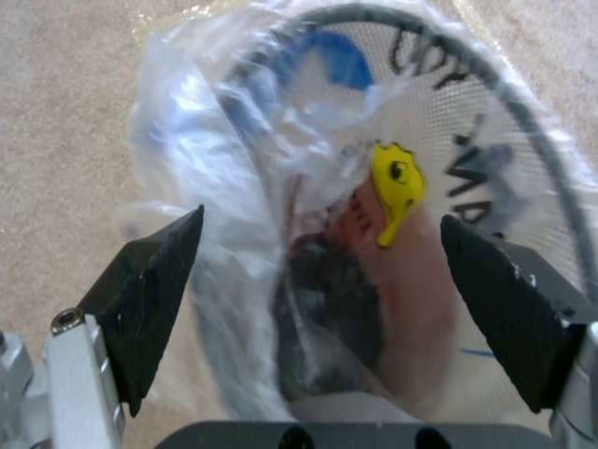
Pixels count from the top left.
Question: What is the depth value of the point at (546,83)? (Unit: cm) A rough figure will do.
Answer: About 60cm.

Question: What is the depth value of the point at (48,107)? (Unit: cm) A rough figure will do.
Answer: About 45cm.

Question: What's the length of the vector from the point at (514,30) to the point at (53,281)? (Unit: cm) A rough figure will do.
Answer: About 87cm.

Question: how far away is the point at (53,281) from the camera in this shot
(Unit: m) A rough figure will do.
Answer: About 0.38m.

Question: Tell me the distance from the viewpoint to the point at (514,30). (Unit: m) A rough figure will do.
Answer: About 0.63m.

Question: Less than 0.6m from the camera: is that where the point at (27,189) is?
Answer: Yes.

